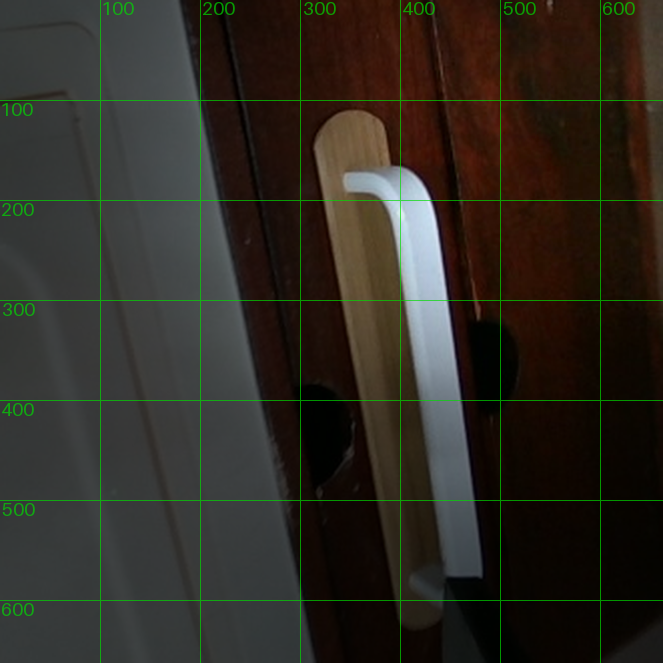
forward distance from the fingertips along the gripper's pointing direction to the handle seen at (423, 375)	106 millimeters.
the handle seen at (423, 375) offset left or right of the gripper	Right by 66 millimeters.
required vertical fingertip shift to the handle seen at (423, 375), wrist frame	Up by 11 millimeters.
